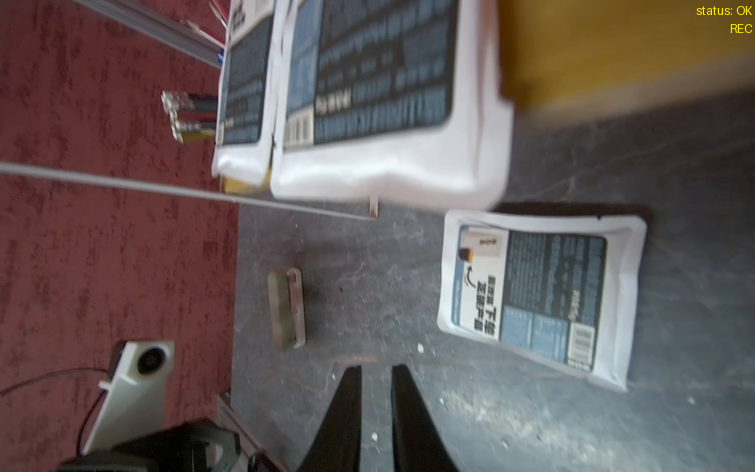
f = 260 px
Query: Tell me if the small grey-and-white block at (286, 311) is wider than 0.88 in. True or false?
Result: true
